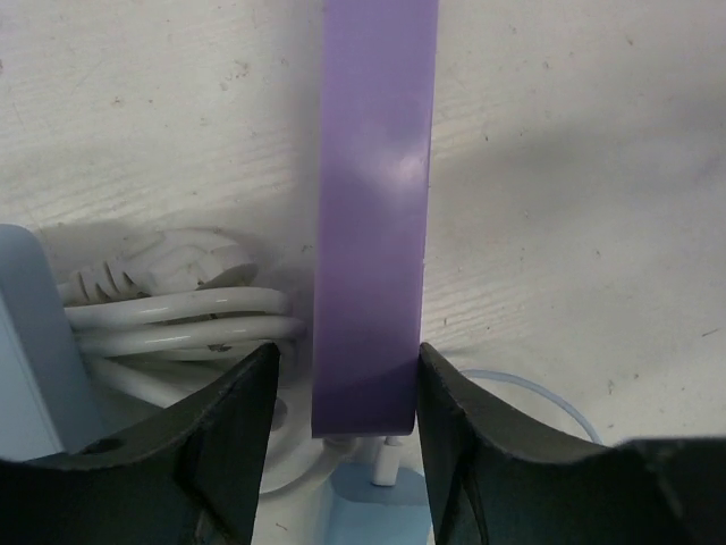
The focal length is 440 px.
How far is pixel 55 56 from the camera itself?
0.142m

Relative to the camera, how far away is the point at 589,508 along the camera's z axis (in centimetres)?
4.2

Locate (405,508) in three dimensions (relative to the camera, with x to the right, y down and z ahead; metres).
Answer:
(0.013, 0.085, 0.162)

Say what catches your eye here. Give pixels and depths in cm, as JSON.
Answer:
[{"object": "light-blue block", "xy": [28, 341], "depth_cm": 10.1}]

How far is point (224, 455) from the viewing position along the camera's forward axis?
9.5cm

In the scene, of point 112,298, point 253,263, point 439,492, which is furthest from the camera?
point 253,263

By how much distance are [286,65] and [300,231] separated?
0.060 metres

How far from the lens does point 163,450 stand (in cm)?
7.0

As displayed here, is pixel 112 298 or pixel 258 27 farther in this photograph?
pixel 258 27

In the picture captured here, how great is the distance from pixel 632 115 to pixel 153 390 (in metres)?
0.221

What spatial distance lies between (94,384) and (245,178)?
82 mm

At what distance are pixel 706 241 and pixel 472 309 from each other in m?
0.128

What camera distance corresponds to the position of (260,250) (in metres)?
0.165

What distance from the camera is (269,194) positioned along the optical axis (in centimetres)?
16.3

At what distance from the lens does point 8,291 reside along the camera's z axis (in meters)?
0.098

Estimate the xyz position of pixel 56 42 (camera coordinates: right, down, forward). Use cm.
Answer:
(-10.2, -7.6, 14.2)

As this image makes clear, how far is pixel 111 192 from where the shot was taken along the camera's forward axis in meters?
0.150

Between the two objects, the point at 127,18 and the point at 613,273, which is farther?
the point at 613,273
